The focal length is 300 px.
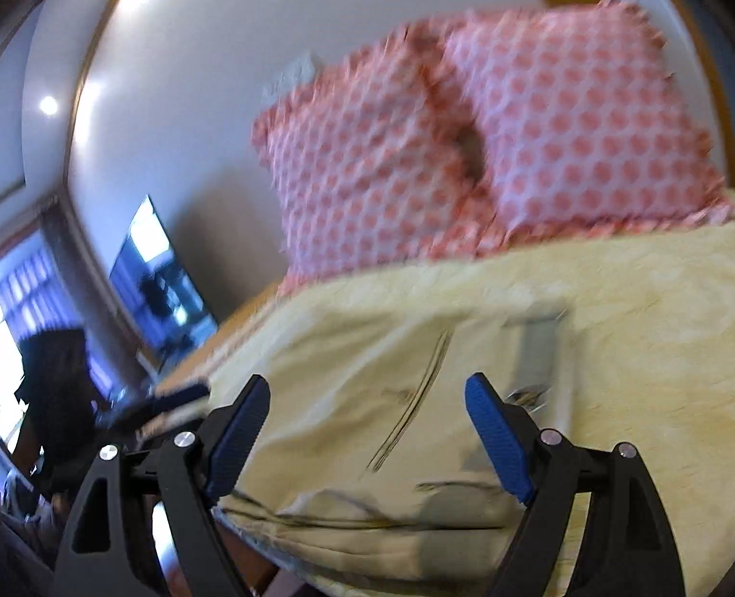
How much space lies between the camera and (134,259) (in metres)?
1.096

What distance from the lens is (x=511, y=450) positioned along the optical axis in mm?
72

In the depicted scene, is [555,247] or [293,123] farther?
[293,123]

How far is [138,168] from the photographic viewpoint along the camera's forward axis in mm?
998

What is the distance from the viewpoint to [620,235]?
271 mm

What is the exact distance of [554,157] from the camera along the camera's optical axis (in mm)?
305

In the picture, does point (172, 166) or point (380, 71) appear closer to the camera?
point (380, 71)

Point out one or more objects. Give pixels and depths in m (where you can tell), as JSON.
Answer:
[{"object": "khaki pants", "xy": [394, 421], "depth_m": 0.209}, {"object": "dark television", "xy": [161, 287], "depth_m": 1.062}, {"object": "yellow bedspread", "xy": [658, 326]}]

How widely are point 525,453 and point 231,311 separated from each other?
4.077 feet

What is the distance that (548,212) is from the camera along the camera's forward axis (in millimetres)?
344

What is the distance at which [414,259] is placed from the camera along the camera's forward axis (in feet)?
1.593

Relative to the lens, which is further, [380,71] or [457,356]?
[380,71]

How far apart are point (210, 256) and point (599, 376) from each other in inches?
47.03

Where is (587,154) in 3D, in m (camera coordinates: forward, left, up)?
(0.271, -0.281, 0.187)

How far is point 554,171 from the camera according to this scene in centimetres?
31.3

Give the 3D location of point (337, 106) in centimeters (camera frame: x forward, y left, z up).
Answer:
(48.8, 5.9, 37.3)

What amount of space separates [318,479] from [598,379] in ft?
0.684

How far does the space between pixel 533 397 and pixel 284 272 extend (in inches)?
32.75
